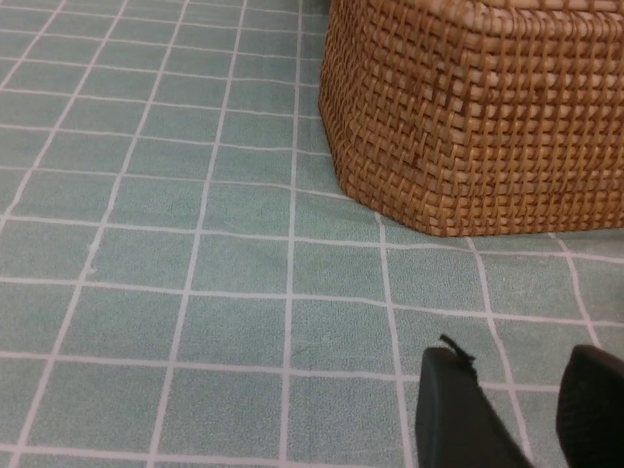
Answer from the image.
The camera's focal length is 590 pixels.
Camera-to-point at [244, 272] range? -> 28.4 cm
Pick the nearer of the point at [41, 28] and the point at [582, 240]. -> the point at [582, 240]
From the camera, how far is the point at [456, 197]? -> 29.9 cm
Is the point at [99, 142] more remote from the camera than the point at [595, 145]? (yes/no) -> yes
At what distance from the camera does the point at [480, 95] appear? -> 26.5 cm
